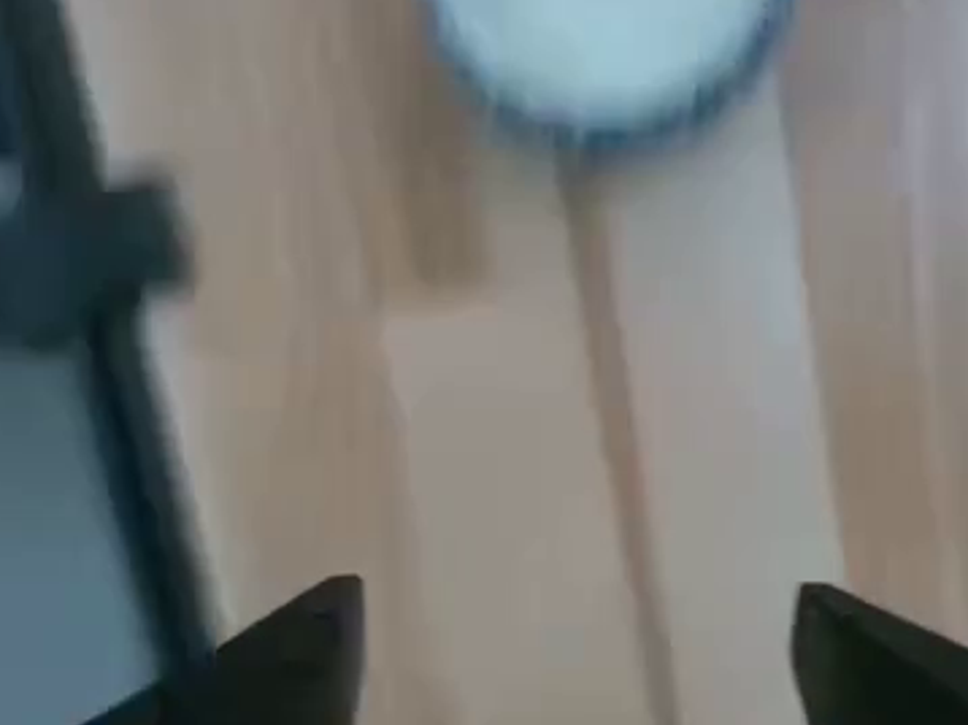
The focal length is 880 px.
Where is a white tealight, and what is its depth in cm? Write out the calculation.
Pixel: (590, 47)
Endpoints: (452, 48), (744, 48)
Size in pixels = 744 − 452 = 292 px
Physical size ≈ 4.7 cm
Distance = focal length × physical size ÷ size in pixels = 880 × 4.7 ÷ 292 = 14.2 cm
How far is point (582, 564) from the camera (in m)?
0.186
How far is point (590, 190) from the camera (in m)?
0.172
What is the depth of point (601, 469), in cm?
18.2
